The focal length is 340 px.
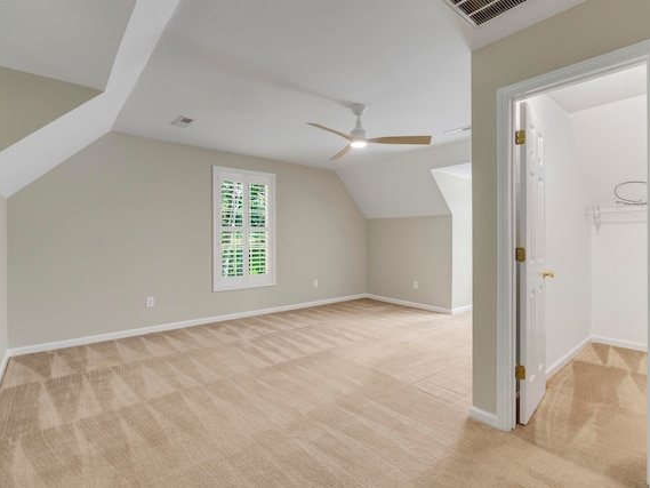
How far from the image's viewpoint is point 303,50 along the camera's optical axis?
2.35 m

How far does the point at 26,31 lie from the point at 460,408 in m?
3.39

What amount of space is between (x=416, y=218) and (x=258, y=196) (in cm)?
274

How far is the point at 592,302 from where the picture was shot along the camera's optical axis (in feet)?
12.6

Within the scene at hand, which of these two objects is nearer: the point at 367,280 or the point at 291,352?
the point at 291,352

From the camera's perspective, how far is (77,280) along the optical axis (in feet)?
12.7

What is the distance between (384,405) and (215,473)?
1235 millimetres

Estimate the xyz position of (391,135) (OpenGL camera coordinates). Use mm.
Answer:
(832, 1362, -4282)

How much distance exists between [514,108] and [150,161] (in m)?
4.12

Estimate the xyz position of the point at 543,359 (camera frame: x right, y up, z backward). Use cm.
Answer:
(163, -86, -254)

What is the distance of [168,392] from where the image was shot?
8.98ft

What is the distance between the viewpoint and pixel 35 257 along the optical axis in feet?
12.0

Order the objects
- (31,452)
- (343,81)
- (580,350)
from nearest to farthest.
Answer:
(31,452) < (343,81) < (580,350)

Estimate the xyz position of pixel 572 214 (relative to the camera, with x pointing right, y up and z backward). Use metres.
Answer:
(2.47, 0.29, -3.38)

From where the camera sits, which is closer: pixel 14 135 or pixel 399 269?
pixel 14 135

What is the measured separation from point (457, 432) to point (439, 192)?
3.83 m

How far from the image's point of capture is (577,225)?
3491 mm

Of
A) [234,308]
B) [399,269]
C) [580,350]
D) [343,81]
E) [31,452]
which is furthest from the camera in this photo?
[399,269]

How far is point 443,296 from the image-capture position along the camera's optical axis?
18.2 ft

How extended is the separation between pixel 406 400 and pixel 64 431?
2.31 meters

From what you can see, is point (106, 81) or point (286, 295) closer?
point (106, 81)

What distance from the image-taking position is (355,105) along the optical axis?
3.28 meters

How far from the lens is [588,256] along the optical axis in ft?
12.4
